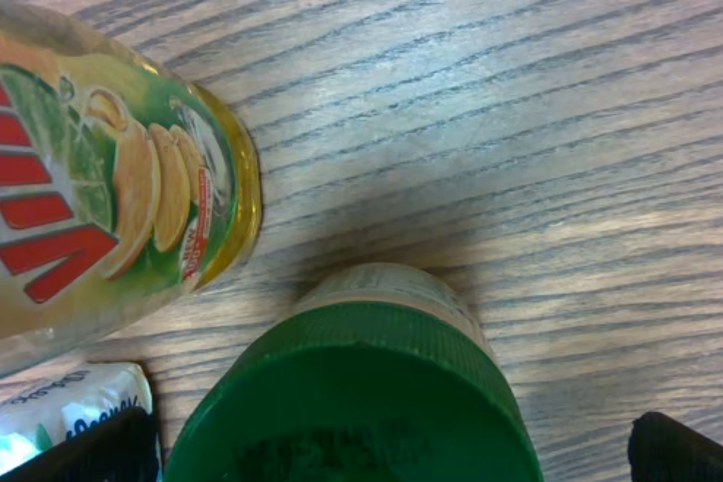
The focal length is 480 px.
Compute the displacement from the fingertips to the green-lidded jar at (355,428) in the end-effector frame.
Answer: left: 8 millimetres, up: 15 millimetres and back: 14 millimetres
